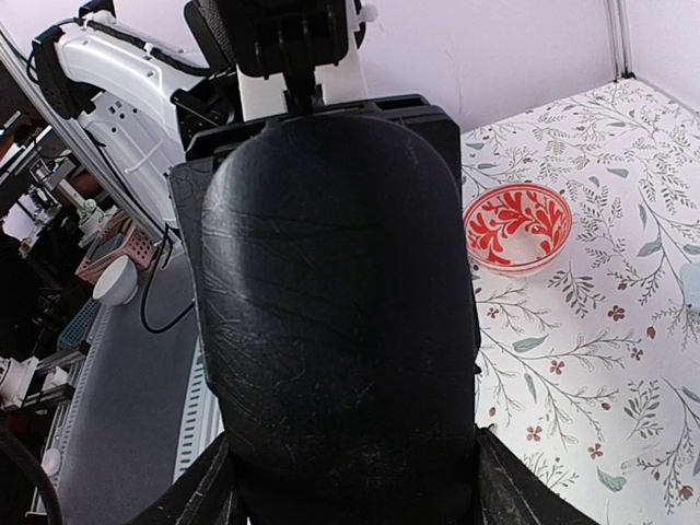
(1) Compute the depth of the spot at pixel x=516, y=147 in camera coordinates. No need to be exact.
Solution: 50 cm.
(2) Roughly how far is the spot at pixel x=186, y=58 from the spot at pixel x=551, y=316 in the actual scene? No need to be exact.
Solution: 39 cm.
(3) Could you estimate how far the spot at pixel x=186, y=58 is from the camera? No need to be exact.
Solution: 25 cm.
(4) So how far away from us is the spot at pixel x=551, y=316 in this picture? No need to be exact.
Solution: 31 cm.
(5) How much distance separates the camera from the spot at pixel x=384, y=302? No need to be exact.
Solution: 7 cm.
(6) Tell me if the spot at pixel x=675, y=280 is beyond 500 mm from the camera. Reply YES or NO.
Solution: NO.
